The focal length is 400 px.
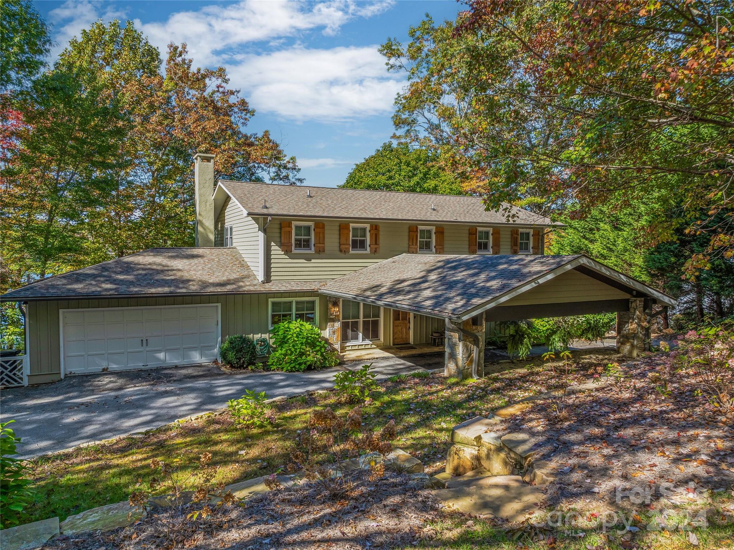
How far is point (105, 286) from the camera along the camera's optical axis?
11.3m

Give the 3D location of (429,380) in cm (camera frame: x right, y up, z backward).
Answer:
(157, -266, -1021)

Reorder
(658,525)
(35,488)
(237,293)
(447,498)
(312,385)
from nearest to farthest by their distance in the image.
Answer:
(658,525)
(447,498)
(35,488)
(312,385)
(237,293)

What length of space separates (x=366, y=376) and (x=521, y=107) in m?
7.55

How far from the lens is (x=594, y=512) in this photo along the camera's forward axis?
349 cm

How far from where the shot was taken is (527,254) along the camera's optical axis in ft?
61.0

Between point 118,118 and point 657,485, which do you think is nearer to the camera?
point 657,485

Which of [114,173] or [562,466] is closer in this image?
[562,466]

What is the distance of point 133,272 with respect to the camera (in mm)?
12578

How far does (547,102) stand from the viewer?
28.9ft

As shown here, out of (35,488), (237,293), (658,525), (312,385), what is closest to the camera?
(658,525)

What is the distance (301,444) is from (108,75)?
24984mm

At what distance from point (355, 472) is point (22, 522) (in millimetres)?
3627

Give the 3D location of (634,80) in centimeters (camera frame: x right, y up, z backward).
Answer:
(490, 356, -738)

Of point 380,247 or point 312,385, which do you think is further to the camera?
point 380,247

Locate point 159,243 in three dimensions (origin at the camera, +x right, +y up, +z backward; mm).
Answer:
(-11109, 1680, -21609)

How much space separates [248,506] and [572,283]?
997 centimetres

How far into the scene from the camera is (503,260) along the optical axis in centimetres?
1230

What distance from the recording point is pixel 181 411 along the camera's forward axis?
8.74 m

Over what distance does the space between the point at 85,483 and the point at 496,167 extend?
8.83 meters

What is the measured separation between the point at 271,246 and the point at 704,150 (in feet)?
37.9

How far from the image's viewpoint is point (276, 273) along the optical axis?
544 inches

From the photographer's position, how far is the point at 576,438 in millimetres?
5020
